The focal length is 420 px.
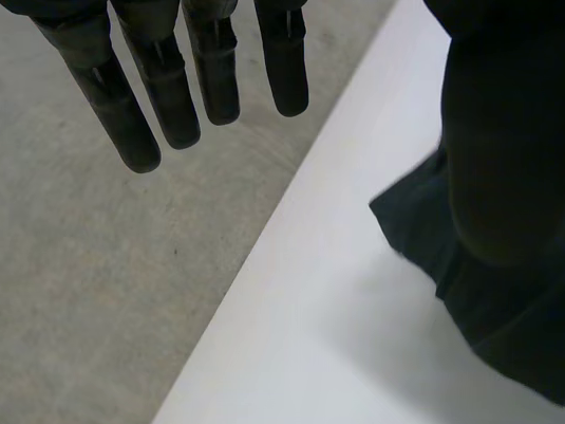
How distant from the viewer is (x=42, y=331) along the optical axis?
555mm

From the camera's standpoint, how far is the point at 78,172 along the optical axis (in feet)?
1.846

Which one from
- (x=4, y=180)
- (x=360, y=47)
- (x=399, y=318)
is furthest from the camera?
(x=360, y=47)

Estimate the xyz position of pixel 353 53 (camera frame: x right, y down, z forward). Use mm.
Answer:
(120, -268, 706)

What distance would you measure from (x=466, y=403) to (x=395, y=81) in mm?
417

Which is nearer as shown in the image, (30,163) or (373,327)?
(373,327)

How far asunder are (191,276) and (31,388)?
0.258 metres

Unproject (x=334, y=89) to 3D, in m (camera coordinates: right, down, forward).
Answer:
(0.086, -0.204, 0.696)

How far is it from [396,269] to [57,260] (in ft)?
1.507

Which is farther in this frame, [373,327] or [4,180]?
[4,180]

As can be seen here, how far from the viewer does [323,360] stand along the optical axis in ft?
1.103

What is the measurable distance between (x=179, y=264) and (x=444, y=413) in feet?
1.530

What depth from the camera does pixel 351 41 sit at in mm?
704

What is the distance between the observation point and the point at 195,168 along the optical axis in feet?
2.032

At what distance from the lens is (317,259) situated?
0.442m

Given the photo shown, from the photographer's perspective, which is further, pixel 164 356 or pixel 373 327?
pixel 164 356

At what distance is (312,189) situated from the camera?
1.869ft

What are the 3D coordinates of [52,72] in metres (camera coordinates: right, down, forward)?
(-0.302, -0.183, 0.547)

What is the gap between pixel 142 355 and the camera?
0.603 metres

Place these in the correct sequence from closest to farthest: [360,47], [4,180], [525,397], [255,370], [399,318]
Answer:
[525,397]
[399,318]
[255,370]
[4,180]
[360,47]

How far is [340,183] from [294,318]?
175 millimetres

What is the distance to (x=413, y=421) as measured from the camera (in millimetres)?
232

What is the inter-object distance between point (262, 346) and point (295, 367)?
8.3cm
